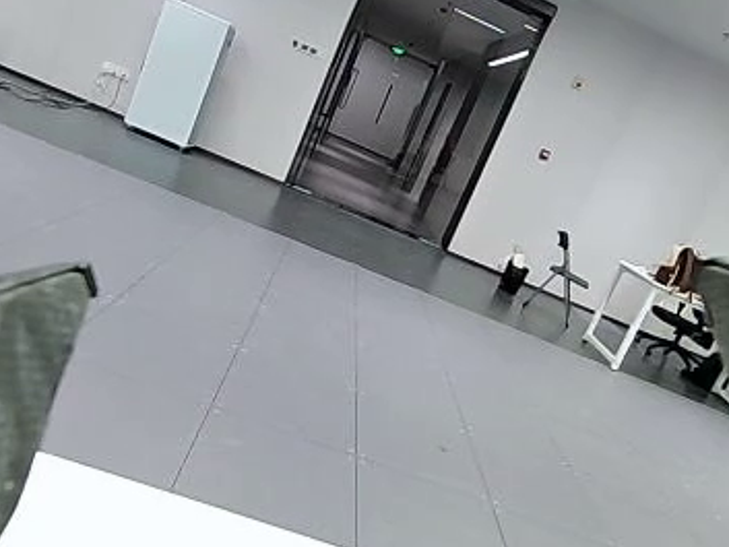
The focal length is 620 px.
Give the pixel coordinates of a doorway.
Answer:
[399, 104]

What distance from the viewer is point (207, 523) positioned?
1.513 feet

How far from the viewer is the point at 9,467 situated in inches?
3.14

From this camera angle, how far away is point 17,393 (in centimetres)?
8.1

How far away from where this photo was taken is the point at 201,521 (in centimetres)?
45.9

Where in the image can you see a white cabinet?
(180, 71)
